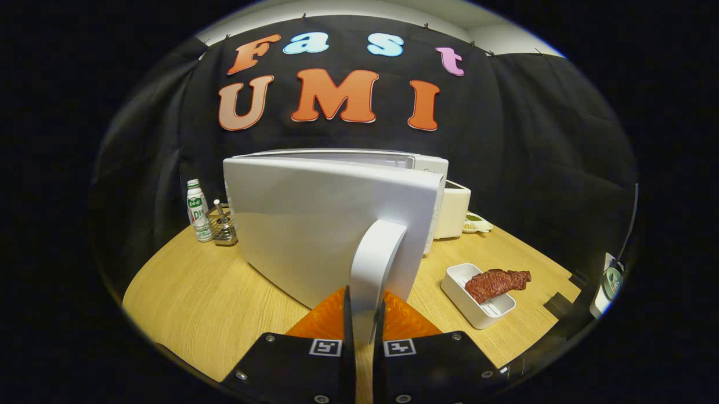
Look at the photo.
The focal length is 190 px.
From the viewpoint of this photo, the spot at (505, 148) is 31.1 inches away.
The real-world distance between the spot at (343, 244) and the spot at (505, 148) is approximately 44.0 inches.
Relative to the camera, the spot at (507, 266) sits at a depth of 13.6 inches.
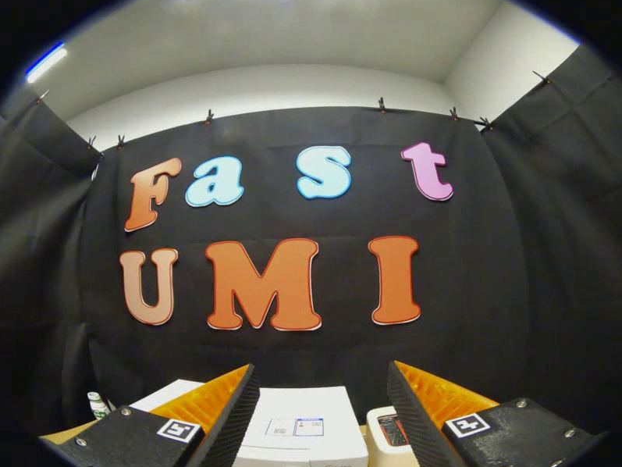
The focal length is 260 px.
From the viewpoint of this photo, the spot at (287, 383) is 23.2 inches away.
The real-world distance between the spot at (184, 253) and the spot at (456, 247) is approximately 33.9 inches.
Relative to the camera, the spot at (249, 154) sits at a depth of 34.2 inches.
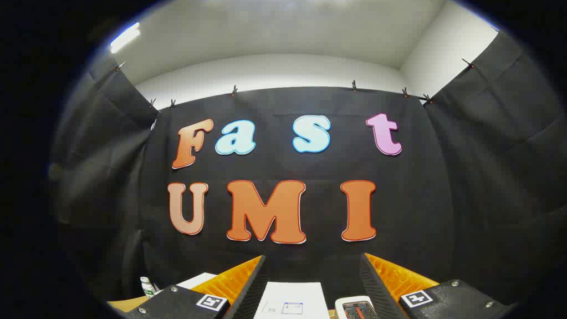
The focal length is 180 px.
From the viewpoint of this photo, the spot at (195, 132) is 38.5 inches away.
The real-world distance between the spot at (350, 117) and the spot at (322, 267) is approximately 31.9 inches.
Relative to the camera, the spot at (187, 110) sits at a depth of 42.6 inches.
